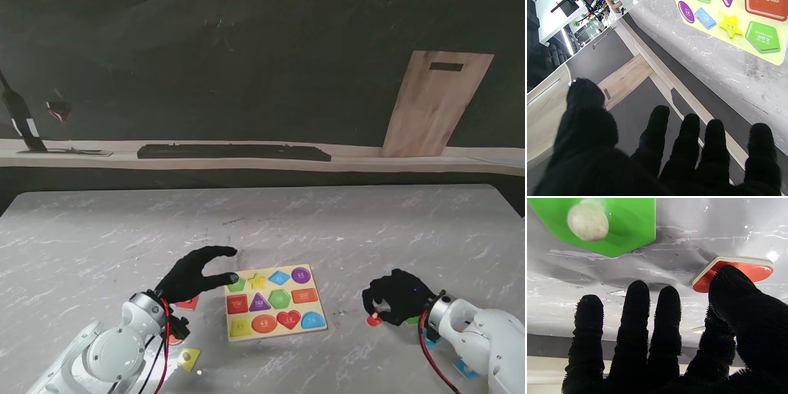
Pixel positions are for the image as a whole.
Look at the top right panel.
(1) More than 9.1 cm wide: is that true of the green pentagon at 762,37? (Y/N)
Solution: N
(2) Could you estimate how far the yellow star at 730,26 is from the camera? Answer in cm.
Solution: 22 cm
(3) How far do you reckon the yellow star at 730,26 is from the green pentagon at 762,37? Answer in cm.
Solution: 5 cm
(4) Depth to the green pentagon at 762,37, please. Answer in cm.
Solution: 19 cm
